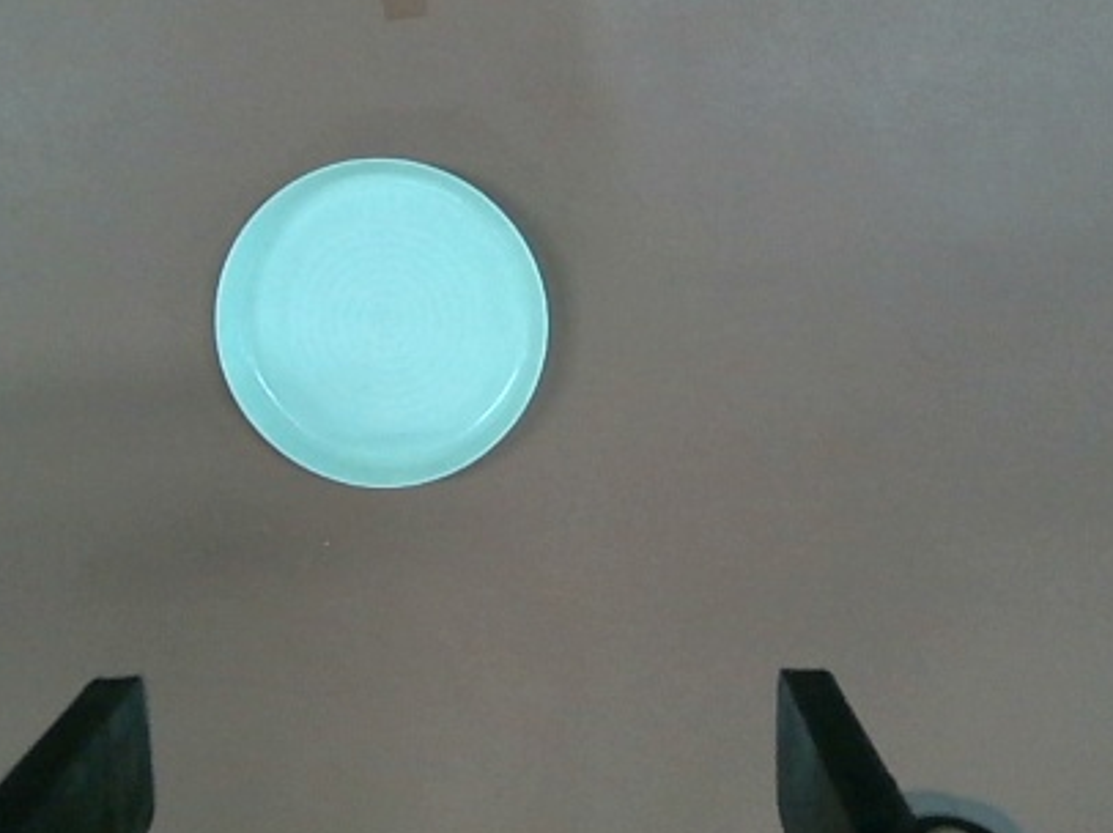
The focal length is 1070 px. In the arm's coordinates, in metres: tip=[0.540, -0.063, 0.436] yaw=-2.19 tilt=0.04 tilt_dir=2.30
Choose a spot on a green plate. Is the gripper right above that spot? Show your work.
Green plate: pixel (382, 319)
Where the gripper would land: (523, 305)
Gap right in the picture ≈ -0.080 m
Gap up in the picture ≈ -0.007 m
Picture right, in the arm's axes = (cos(yaw), sin(yaw)) = (cos(-2.19), sin(-2.19)) = (-0.580, -0.814)
Picture up, in the arm's axes = (-sin(yaw), cos(yaw)) = (0.814, -0.580)
Move = gap right × picture right + gap up × picture up = -0.080 × (-0.580, -0.814) + (-0.007) × (0.814, -0.580) = (0.041, 0.069) m
New position = tip + move = (0.540, -0.063) + (0.041, 0.069) = (0.581, 0.006) m
Distance to move = √(0.041² + 0.069²) = 0.080 m
Lined up (within 0.02 m)? 0.080 ≥ 0.02, so no
